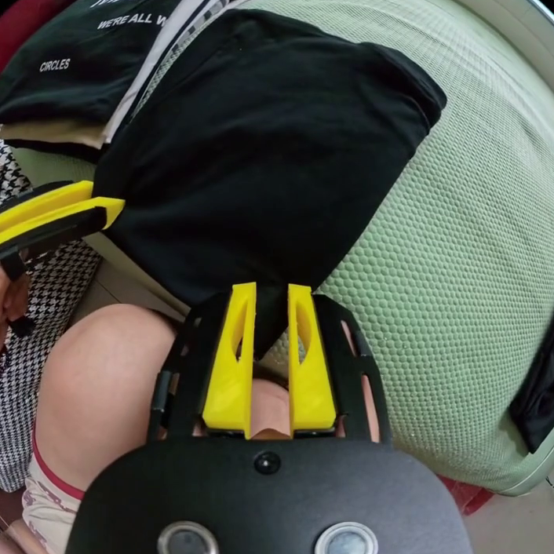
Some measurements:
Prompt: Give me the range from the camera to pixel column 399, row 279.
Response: 16.4 cm.

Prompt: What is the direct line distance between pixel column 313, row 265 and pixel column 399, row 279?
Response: 7.3 cm.

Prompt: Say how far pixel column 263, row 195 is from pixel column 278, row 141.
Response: 4.8 cm.

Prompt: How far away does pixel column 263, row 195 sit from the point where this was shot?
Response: 15.8 cm.

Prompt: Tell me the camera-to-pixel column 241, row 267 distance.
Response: 16.5 cm.

